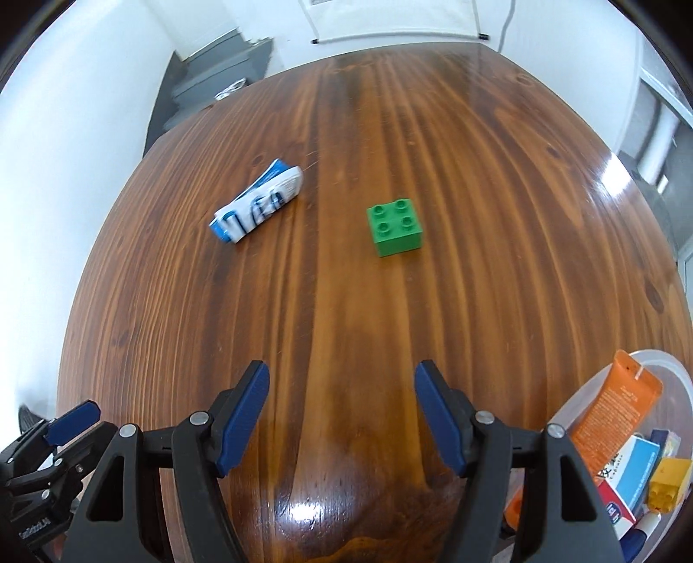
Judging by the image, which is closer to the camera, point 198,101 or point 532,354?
point 532,354

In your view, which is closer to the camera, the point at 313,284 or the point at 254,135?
the point at 313,284

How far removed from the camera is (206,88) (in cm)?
107.1

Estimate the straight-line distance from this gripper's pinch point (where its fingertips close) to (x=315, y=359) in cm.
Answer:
3.6

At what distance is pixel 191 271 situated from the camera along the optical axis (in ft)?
0.756

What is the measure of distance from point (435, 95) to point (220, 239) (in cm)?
30.4

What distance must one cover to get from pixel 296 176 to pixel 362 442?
20.6 cm

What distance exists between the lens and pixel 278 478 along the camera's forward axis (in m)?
0.135

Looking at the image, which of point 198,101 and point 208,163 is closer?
point 208,163

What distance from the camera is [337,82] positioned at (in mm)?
330

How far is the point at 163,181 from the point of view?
36.5cm

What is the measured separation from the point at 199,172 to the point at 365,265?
12.23 inches

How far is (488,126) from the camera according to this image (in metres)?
0.203

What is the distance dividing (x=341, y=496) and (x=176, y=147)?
64.7 centimetres

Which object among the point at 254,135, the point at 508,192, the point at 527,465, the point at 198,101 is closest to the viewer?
the point at 527,465

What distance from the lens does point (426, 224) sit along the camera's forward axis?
6.93 inches

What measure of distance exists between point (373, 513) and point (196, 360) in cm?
16.9

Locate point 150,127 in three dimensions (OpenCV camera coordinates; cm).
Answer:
(-130.2, -115.8, 118.9)

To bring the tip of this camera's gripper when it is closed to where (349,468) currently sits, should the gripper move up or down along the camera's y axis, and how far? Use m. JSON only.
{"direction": "down", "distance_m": 0.061}

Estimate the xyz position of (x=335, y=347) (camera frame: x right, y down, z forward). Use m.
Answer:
(-0.003, 0.031, 0.160)

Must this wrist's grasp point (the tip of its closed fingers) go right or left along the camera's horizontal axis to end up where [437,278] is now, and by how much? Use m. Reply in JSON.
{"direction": "right", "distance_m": 0.059}

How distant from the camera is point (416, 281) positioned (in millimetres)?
162

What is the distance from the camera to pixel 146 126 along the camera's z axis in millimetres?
1152

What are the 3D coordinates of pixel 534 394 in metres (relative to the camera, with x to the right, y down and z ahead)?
(0.109, 0.055, 0.113)

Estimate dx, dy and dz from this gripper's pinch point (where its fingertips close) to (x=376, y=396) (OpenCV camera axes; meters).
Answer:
(0.019, 0.020, 0.012)

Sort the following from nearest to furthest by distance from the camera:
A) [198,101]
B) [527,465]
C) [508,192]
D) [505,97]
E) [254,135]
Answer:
[527,465], [508,192], [505,97], [254,135], [198,101]

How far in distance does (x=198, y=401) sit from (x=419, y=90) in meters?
0.417
